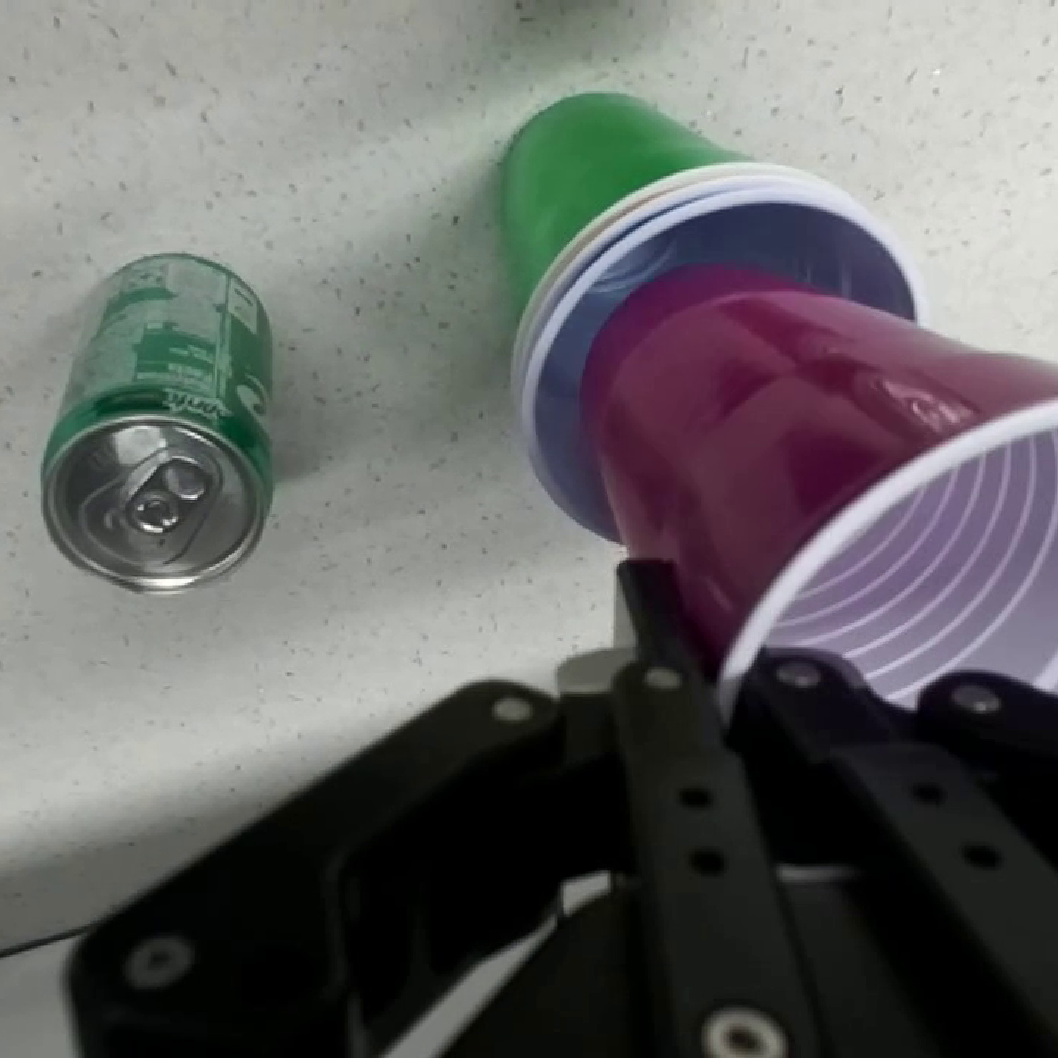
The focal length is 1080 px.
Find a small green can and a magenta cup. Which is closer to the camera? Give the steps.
Small green can: at (155, 465), depth ≈ 26.5 cm
Magenta cup: at (873, 497), depth ≈ 12.6 cm
Compare the depths: 12.6 < 26.5
Closer to the camera: magenta cup
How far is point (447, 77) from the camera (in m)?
0.317
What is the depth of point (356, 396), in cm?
38.0
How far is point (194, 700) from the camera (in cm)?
46.0
